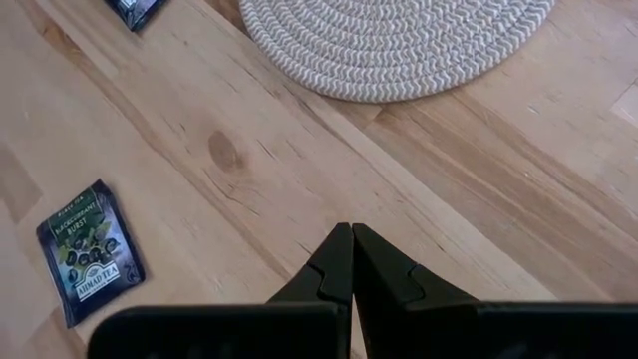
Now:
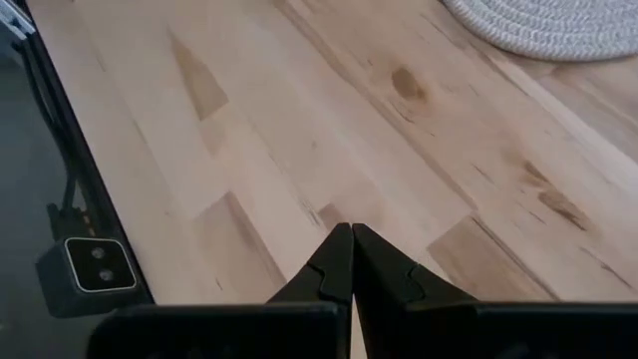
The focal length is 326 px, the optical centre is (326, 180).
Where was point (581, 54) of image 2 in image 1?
[402, 92]
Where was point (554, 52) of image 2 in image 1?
[374, 93]
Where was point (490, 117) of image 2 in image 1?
[315, 183]
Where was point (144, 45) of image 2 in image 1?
out of view
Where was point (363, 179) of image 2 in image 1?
[188, 279]
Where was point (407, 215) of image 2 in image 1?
hidden
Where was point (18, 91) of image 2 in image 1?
out of view
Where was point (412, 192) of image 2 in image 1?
[239, 290]
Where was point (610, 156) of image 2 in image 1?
[441, 217]
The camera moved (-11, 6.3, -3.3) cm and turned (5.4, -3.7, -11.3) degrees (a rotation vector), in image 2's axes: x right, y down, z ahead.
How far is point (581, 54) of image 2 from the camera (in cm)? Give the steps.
Match in image 1: (402, 92)
Lens distortion: small
With the camera's turn undone = (402, 92) rotated by (-5.4, 3.7, 11.3) degrees = (436, 141)
Disparity in x = 436 − 581 = -145 px
Pixels from centre = 436 − 326 = 110 px
Depth = (focal length × move right − pixels from centre × move ahead) / disparity = (326 × (-11) − 110 × (-3.3)) / (-145) = (-3586 − (-363)) / (-145) = -3223 / (-145) = 22.2 cm
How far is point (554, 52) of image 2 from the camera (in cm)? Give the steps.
Match in image 1: (374, 93)
Lens distortion: small
With the camera's turn undone = (374, 93) rotated by (-5.4, 3.7, 11.3) degrees = (408, 137)
Disparity in x = 408 − 554 = -146 px
Pixels from centre = 408 − 326 = 82 px
Depth = (focal length × move right − pixels from centre × move ahead) / disparity = (326 × (-11) − 82 × (-3.3)) / (-146) = (-3586 − (-270.6)) / (-146) = -3315.4 / (-146) = 22.7 cm
